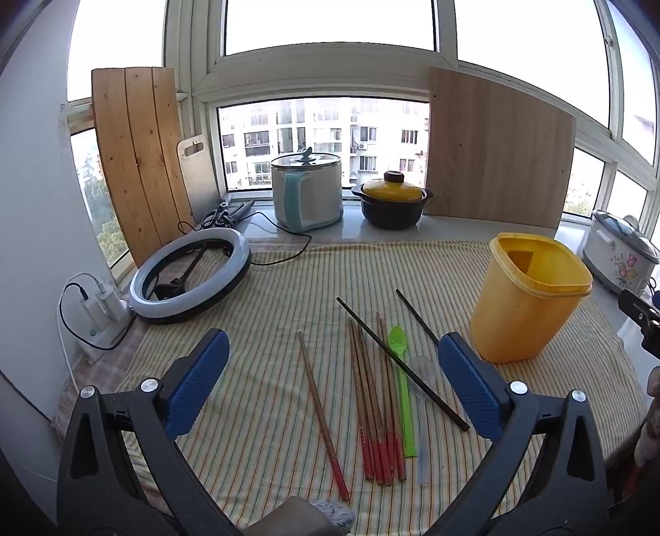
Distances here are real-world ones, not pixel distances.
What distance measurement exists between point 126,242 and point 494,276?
2.003 feet

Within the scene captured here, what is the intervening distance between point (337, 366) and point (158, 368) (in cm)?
24.0

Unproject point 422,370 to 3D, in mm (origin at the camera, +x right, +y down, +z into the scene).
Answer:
(112, 134, 276)

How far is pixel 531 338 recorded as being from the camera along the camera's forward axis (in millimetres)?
228

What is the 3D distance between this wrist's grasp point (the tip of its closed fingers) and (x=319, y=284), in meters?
0.289

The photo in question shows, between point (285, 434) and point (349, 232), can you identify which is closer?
point (285, 434)

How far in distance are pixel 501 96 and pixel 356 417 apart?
2.592ft

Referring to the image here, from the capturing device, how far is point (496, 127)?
1.690ft

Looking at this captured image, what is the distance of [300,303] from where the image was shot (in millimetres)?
382

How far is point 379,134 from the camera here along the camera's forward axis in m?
0.666

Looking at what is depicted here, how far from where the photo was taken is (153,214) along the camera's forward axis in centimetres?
45.7

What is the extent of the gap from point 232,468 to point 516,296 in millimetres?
338

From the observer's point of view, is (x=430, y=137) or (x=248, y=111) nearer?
(x=430, y=137)

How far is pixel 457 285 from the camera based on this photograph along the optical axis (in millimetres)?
407

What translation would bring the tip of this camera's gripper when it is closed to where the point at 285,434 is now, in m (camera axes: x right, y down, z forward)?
(-0.047, 0.145, 0.083)

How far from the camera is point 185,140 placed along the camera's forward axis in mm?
539

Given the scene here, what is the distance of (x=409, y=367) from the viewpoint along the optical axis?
0.921 feet

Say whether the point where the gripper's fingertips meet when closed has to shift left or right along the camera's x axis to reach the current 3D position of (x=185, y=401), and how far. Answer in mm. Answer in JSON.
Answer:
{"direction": "left", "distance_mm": 48}

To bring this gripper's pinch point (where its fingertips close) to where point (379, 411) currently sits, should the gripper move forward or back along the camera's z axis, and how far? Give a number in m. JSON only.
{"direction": "forward", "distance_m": 0.104}

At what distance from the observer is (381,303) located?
379mm

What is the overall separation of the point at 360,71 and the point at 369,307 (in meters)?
0.568

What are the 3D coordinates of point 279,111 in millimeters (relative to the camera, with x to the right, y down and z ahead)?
(-151, -436, 641)

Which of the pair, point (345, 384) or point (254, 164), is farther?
point (254, 164)

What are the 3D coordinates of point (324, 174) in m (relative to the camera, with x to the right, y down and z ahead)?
(-0.013, -0.184, 0.526)

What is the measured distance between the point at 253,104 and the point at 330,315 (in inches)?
25.39

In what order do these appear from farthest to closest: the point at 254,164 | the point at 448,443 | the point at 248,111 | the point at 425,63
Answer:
the point at 254,164 > the point at 248,111 > the point at 425,63 > the point at 448,443

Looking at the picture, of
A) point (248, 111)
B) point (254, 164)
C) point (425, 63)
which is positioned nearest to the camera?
point (425, 63)
